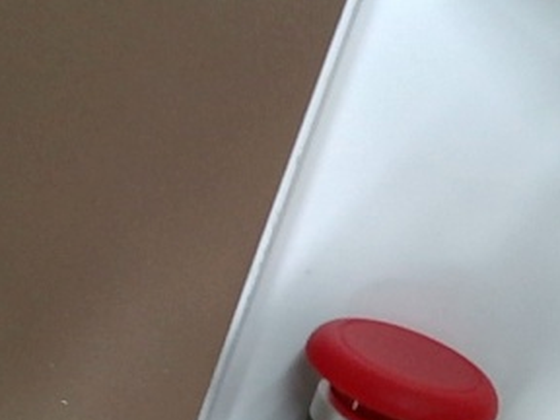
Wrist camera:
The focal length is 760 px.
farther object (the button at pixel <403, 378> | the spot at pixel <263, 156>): the spot at pixel <263, 156>
